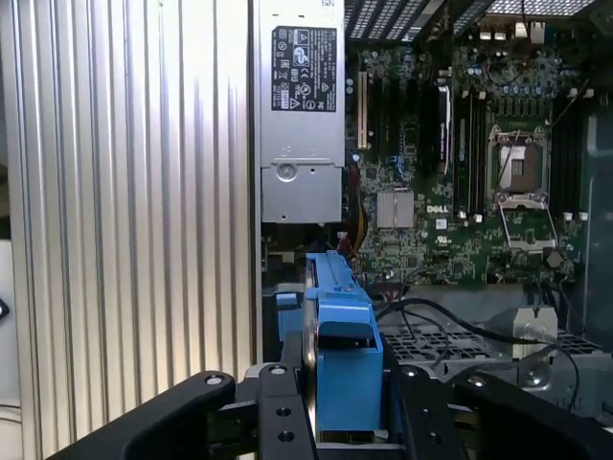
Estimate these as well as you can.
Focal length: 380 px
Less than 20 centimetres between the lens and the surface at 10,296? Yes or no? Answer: No
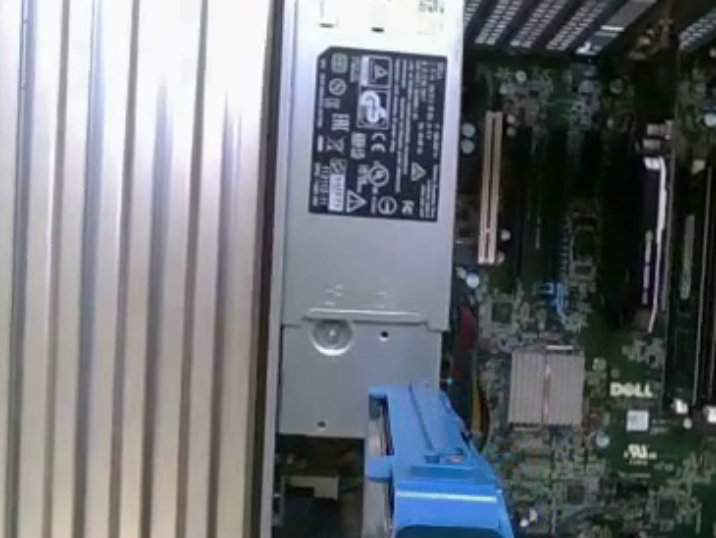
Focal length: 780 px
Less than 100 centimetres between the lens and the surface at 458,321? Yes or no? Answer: Yes
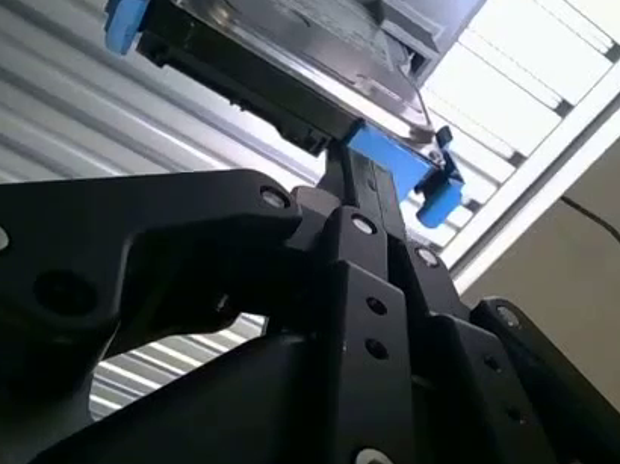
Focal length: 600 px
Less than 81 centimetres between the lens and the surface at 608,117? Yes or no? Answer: Yes
